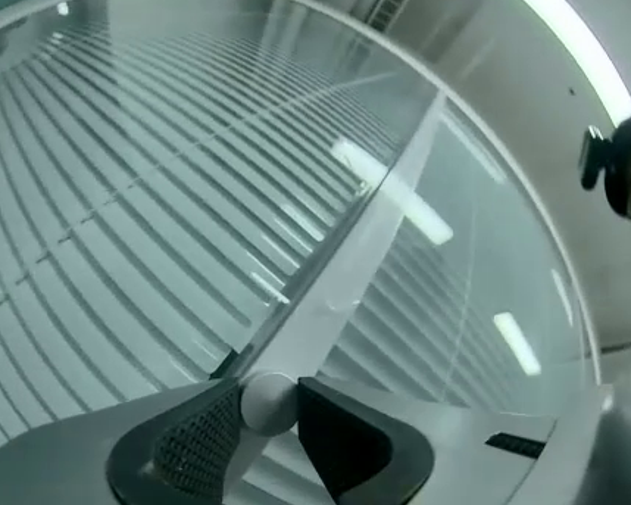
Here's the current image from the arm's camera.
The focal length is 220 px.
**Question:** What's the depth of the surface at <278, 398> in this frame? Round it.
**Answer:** 9 cm

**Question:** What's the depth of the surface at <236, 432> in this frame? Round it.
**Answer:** 8 cm

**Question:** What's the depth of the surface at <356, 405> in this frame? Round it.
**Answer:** 7 cm

